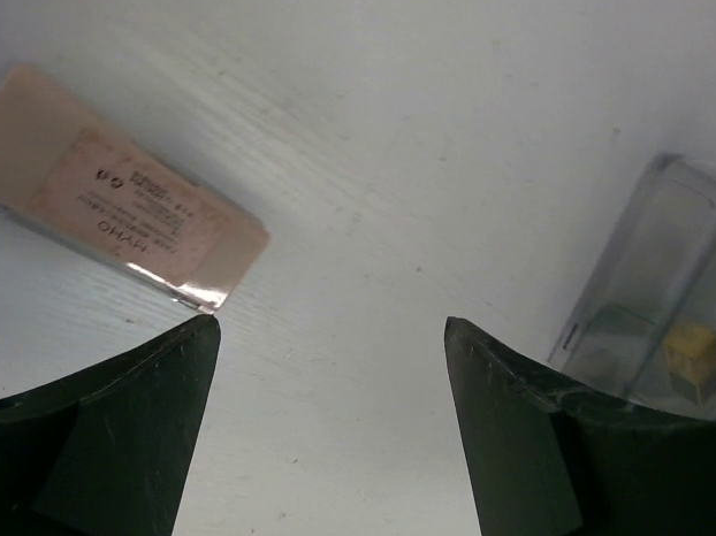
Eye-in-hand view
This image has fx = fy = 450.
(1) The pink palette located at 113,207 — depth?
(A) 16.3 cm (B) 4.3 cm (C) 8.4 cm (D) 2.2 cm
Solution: (A)
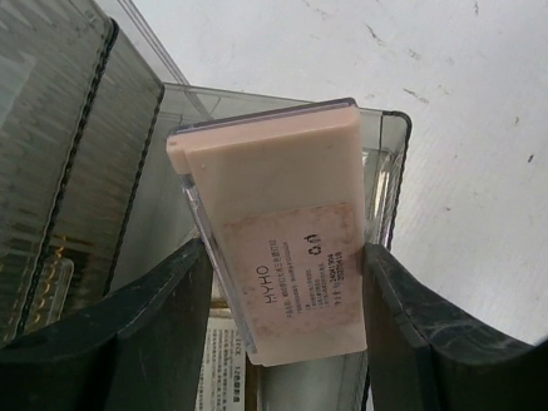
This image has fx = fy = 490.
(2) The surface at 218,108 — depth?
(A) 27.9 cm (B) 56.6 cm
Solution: (A)
